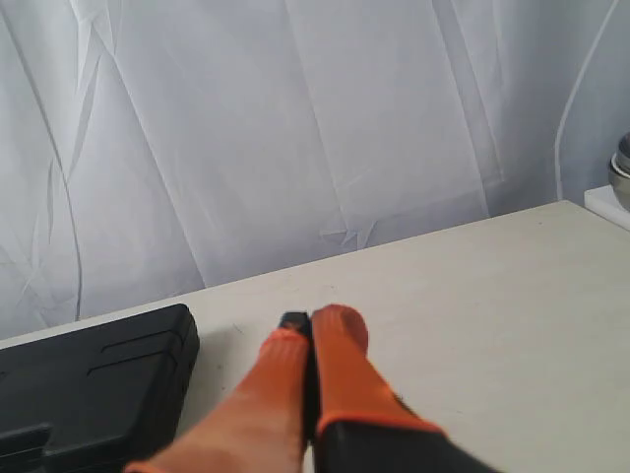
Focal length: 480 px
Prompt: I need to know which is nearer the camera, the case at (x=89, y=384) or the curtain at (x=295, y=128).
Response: case

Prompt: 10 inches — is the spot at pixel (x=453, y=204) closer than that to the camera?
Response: no

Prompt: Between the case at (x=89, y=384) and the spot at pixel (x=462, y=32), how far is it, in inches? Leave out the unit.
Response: 23.9

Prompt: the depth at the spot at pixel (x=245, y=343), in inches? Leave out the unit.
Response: 22.0

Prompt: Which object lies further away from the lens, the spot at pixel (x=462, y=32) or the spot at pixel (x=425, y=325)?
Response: spot at pixel (x=462, y=32)

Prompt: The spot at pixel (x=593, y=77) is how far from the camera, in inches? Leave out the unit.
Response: 27.0

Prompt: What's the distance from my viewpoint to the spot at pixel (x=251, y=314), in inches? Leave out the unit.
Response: 24.2

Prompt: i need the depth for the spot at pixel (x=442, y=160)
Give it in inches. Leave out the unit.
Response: 28.7

